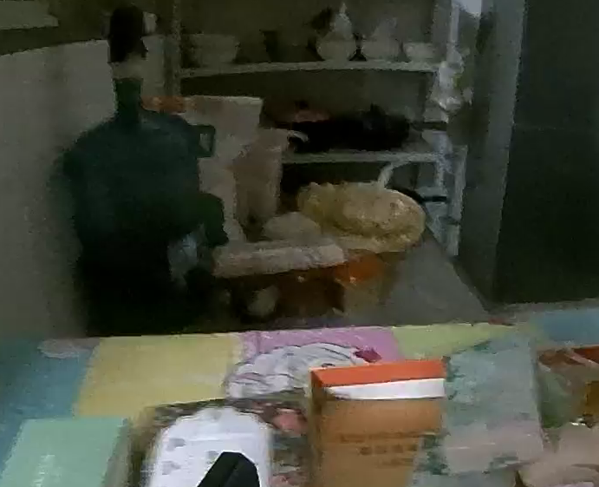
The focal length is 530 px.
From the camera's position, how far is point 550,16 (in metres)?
1.571

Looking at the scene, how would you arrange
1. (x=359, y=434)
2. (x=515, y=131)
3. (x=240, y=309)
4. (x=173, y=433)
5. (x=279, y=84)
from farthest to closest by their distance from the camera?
1. (x=279, y=84)
2. (x=515, y=131)
3. (x=240, y=309)
4. (x=359, y=434)
5. (x=173, y=433)

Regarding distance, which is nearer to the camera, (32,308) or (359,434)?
(359,434)

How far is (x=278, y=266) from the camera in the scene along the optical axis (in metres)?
1.004

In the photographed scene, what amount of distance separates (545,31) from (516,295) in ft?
3.474

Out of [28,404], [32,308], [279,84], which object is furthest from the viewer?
[279,84]

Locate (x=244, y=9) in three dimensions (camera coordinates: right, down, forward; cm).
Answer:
(-26.1, -91.9, 197.5)

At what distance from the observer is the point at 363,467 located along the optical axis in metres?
0.288

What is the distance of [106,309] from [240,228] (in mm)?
446

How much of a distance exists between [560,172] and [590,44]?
0.509 meters

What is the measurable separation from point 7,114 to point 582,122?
1818 millimetres

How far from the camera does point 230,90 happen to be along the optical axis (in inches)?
80.47

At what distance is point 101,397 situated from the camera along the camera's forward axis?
14.58 inches

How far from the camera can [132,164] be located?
927 millimetres

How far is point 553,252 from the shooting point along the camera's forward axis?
1.958 m

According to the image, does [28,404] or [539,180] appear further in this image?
[539,180]

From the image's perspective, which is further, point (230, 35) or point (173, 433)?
point (230, 35)

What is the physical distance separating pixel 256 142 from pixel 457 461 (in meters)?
1.220

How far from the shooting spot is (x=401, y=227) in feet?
4.128

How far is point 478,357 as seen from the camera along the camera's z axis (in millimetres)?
278

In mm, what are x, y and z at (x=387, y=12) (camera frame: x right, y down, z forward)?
(302, -936, 1992)

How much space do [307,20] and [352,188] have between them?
3.331 feet

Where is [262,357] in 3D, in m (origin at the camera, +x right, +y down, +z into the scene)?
(-0.030, 0.086, 0.407)
